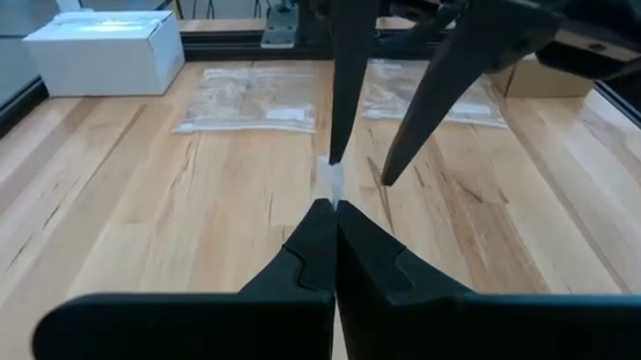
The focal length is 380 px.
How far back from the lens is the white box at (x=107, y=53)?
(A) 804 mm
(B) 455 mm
B
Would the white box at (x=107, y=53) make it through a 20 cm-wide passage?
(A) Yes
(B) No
A
